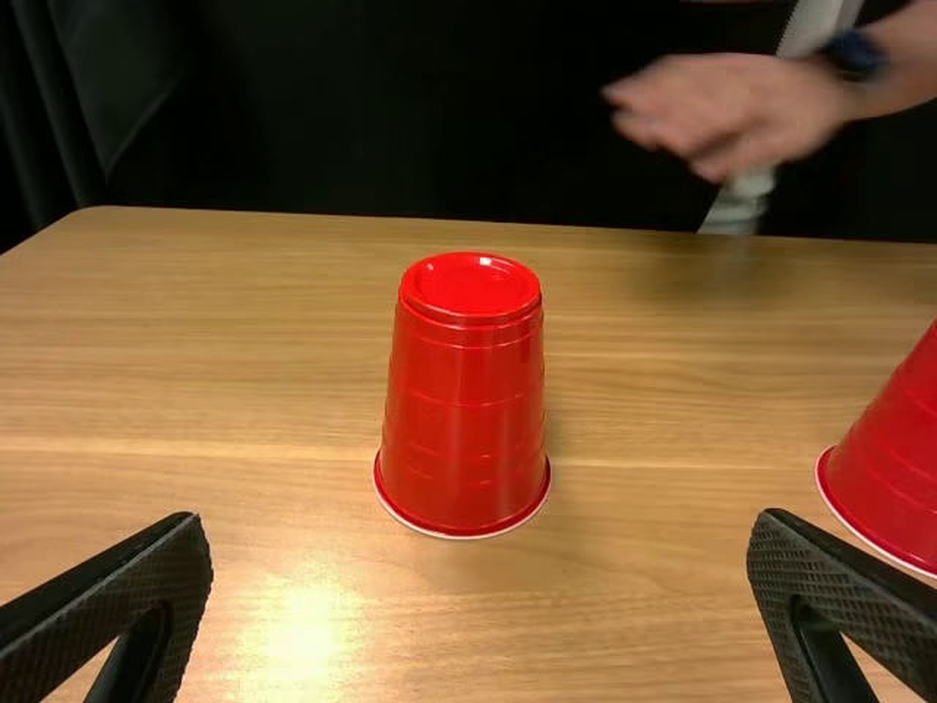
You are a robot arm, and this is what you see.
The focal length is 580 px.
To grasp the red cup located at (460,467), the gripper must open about 7 cm.
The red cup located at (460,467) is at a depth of 26 cm.
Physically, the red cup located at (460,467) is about 13 cm in length.
